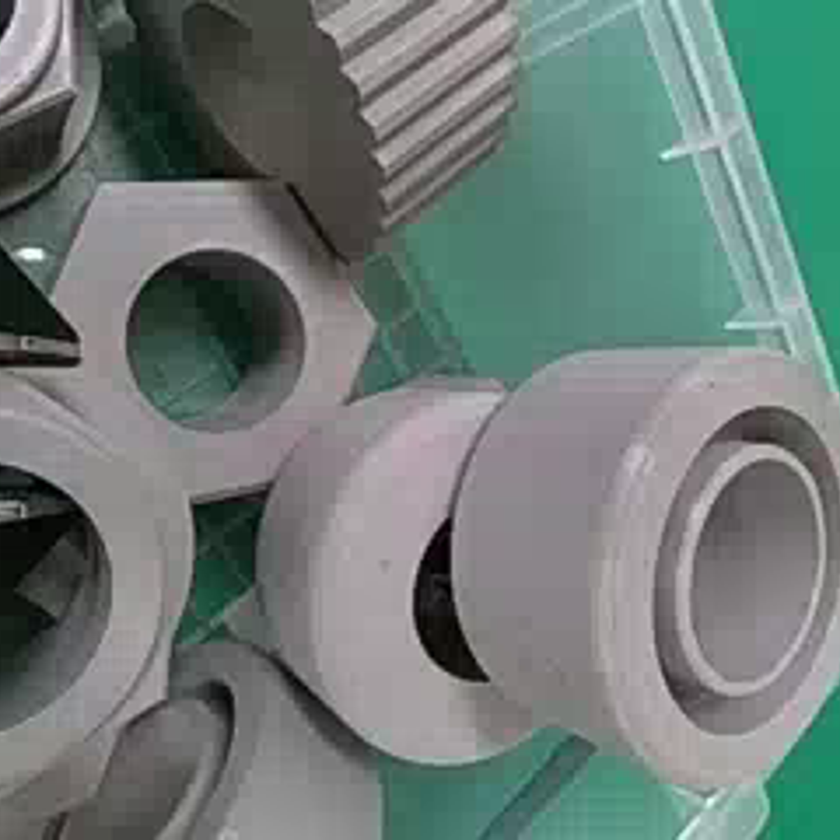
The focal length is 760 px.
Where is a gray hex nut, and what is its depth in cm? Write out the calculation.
Pixel: (222, 232)
Opposite edges: (132, 419), (293, 198)
Apparent size = √((293 - 132)² + (419 - 198)²) = 273 px
Real size ≈ 7.6 cm
Depth = focal length × real size / apparent size = 760 × 7.6 / 273 = 21.2 cm
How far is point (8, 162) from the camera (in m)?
0.202
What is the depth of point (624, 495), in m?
0.144
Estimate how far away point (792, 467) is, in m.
0.170
